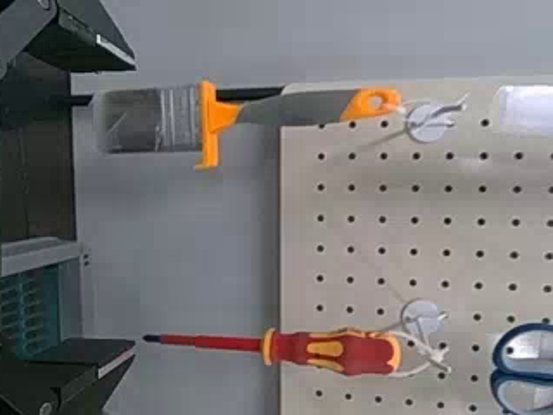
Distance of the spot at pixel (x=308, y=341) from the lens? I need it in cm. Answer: It's roughly 27 cm from the lens.
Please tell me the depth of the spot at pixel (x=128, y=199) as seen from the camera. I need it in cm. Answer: 44 cm or so.
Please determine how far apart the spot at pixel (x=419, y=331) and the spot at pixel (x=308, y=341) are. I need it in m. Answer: Looks like 0.13 m.
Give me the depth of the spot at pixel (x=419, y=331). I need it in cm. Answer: Estimated at 34 cm.
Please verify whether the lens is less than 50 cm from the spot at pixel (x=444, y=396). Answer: yes
